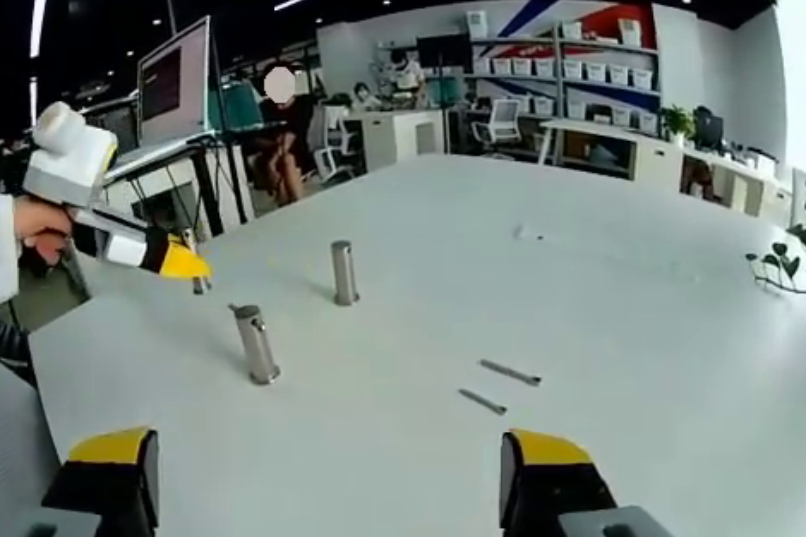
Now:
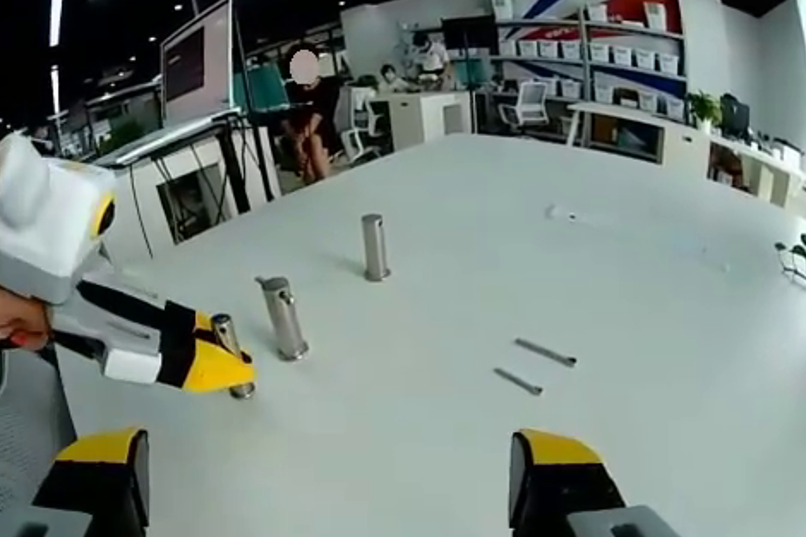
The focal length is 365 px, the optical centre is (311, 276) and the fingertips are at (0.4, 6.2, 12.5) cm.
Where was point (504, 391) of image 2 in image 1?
[469, 411]
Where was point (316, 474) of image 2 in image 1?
[290, 492]
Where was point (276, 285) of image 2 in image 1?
[248, 313]
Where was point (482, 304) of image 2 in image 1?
[449, 327]
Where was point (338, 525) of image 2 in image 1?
out of view
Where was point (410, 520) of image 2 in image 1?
[384, 534]
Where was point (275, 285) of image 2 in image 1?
[247, 313]
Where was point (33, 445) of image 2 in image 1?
[19, 466]
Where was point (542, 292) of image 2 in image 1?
[508, 313]
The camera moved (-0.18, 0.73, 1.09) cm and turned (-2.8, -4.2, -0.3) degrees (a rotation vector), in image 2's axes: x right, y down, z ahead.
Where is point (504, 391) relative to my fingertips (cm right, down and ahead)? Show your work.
In image 1: (469, 411)
Lens distortion: too large to triangulate
Estimated depth ≈ 20.9 cm
Right of the camera ≈ 12.8 cm
Down from the camera ≈ 7.7 cm
From the fingertips = (right, down, depth) − fingertips = (12.8, 7.7, 20.9) − (0.4, 6.2, 12.5) = (12.4, 1.5, 8.4) cm
Between the fingers? no
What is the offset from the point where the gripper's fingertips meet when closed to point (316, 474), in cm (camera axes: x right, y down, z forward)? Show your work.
In image 1: (290, 492)
Lens distortion: too large to triangulate
Estimated depth ≈ 18.8 cm
Right of the camera ≈ 0.3 cm
Down from the camera ≈ 11.4 cm
From the fingertips = (right, down, depth) − fingertips = (0.3, 11.4, 18.8) − (0.4, 6.2, 12.5) = (-0.1, 5.2, 6.3) cm
Between the fingers? no
